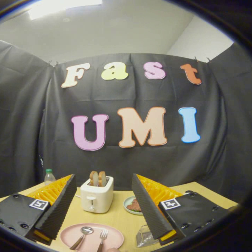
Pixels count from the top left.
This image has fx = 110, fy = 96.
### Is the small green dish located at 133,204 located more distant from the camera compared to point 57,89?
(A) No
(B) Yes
A

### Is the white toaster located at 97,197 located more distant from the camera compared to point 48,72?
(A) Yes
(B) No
B

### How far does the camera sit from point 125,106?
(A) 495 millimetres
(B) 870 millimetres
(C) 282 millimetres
B

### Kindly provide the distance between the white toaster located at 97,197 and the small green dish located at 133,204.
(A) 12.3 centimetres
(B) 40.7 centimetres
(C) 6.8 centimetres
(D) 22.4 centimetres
D

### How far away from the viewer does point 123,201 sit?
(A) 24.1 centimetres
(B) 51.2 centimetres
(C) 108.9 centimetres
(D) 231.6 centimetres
B

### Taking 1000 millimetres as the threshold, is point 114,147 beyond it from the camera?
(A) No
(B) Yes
A

